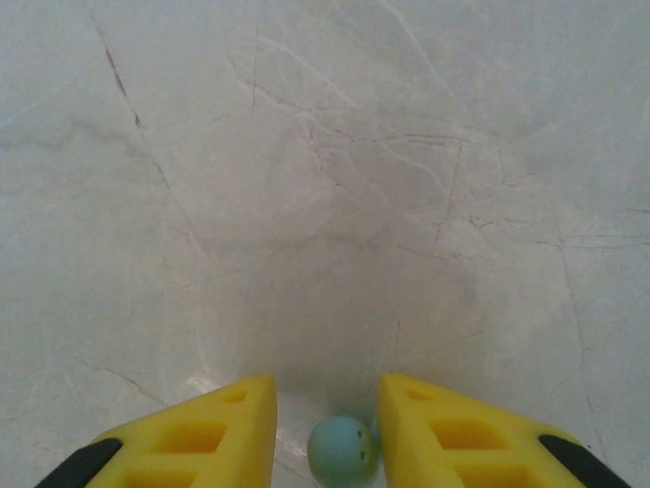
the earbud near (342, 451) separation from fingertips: 12 mm.
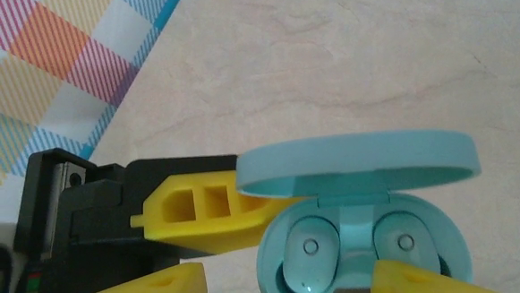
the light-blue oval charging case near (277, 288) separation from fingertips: 10 mm.
